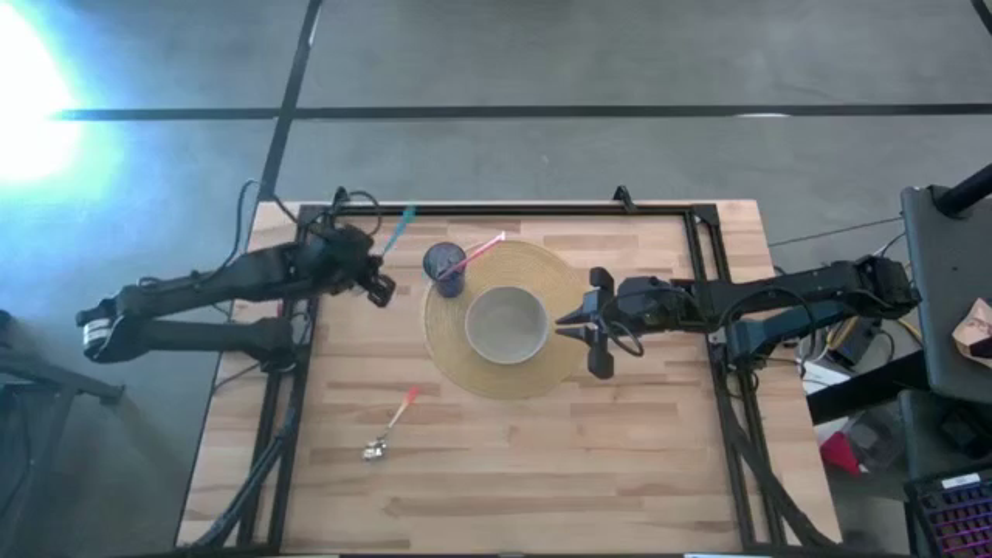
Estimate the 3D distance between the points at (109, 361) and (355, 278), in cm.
37.5
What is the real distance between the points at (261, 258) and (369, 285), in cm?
19.0
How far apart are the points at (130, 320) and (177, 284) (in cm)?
7.4
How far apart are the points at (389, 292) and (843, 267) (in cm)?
69.0
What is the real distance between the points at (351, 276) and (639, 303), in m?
0.480
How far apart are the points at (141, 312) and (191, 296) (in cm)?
6.5
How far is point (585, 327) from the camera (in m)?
0.826
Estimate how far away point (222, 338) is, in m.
0.843
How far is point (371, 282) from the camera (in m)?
0.865
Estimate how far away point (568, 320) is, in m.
0.879
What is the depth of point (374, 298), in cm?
87.0
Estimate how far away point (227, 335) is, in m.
0.853
